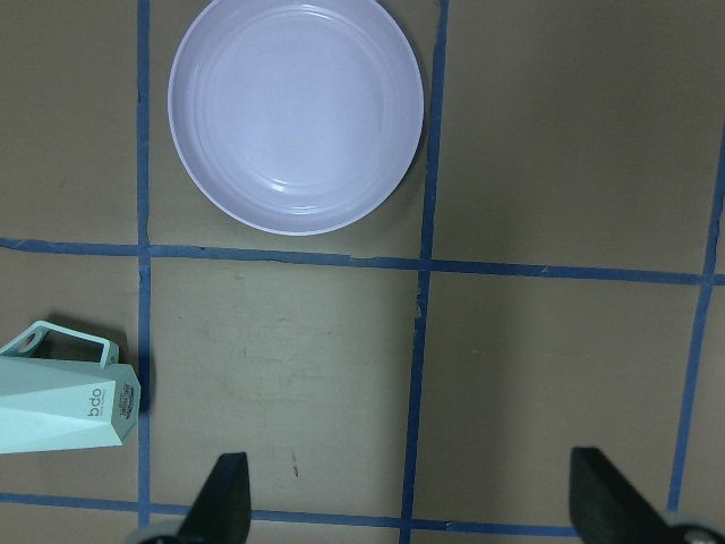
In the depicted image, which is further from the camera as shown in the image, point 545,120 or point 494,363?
point 494,363

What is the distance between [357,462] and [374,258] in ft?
0.61

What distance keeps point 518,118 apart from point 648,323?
0.21 metres

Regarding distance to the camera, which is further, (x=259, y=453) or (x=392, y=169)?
(x=259, y=453)

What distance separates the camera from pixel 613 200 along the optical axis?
1.444 ft

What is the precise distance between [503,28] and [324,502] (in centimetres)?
43.7

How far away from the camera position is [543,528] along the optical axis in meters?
0.48

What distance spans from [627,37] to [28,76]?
491mm

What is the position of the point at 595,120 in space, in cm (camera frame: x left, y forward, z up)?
(-18.9, 43.1, 12.6)

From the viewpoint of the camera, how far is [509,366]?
1.513ft

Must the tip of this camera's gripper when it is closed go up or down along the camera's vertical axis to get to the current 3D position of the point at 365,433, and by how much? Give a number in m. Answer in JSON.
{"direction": "down", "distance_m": 0.086}

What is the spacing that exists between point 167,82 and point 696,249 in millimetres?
465

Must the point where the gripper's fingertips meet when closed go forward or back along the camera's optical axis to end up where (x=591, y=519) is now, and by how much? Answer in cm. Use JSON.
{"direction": "back", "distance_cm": 2.8}

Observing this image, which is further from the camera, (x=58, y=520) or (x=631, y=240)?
(x=58, y=520)

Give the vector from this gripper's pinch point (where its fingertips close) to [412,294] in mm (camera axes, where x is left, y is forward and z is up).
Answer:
(-29, 294, 40)

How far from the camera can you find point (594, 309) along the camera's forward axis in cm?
45.3

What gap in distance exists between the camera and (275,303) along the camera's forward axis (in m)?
0.46

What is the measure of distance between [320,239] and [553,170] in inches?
8.02

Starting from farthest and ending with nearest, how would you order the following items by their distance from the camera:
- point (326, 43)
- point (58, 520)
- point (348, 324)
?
point (58, 520) → point (348, 324) → point (326, 43)

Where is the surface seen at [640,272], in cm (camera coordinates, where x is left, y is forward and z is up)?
(-23.5, 44.8, 0.1)

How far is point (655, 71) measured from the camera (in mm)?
425

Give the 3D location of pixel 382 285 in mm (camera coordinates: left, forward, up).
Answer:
(-14, 454, -9)

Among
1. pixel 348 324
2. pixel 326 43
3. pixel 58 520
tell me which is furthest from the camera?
pixel 58 520

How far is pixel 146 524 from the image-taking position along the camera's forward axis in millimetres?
488

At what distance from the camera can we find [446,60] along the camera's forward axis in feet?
1.40

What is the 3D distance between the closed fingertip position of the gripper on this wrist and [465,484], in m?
0.35

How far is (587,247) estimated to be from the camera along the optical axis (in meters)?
0.45
